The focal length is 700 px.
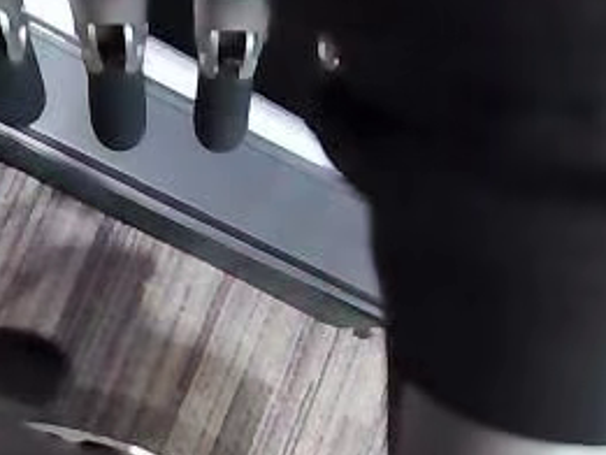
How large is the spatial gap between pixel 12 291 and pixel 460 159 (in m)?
0.549

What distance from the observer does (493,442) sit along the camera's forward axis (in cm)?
7.2

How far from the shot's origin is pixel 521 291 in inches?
2.53

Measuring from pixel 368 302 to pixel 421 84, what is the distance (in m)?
0.462

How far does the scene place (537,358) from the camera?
67 millimetres

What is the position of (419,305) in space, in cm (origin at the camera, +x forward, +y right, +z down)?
(7.0, 1.1, 0.8)

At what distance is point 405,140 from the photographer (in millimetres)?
65

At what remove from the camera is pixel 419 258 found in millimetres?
68

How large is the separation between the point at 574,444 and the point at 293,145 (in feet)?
1.469

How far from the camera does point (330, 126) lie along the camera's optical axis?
0.071 m

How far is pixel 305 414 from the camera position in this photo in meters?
0.622

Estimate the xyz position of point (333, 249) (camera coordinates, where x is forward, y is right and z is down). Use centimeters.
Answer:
(51.0, 2.0, 1.7)

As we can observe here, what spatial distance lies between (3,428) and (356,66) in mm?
106

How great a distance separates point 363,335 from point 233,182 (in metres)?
0.233

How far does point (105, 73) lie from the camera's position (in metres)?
0.176

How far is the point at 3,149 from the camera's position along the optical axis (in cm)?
53.6

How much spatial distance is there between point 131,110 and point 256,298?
442 mm

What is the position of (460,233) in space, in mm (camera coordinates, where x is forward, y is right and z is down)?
(64, 13, 1)
